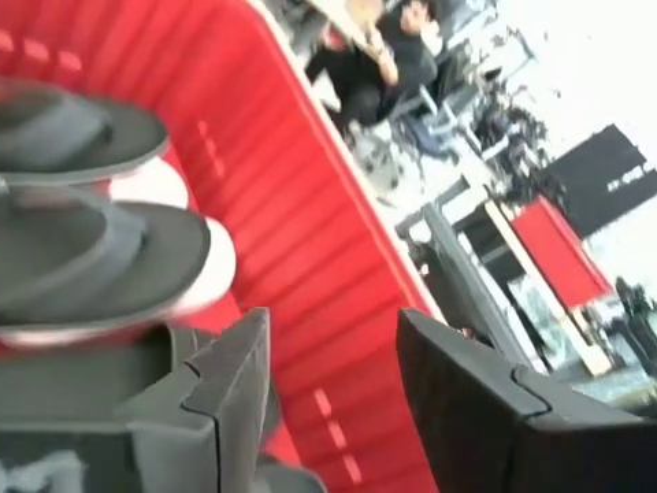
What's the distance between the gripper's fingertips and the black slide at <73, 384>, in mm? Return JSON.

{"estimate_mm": 272}

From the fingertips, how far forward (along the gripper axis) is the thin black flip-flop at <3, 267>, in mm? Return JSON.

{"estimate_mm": 174}

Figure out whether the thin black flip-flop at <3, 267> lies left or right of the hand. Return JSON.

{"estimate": "left"}

